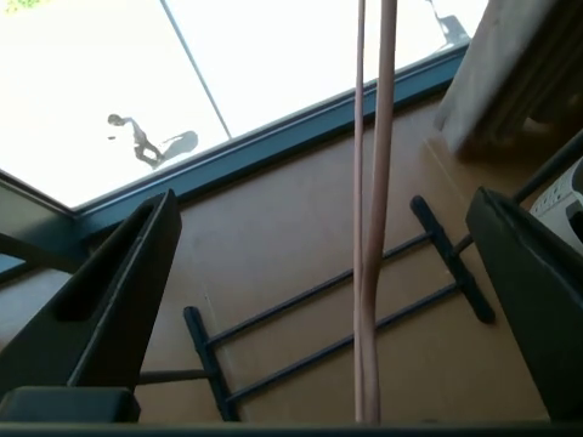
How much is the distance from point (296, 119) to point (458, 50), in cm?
Around 61.0 centimeters.
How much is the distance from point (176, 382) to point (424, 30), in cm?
Around 135.6 centimeters.
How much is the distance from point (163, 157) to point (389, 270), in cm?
Around 80.3 centimeters.
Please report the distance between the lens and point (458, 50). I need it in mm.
Point (458, 50) sits about 1348 millimeters away.
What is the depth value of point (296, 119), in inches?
The depth is 51.6 inches.
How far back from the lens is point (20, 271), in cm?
122.8 centimeters.
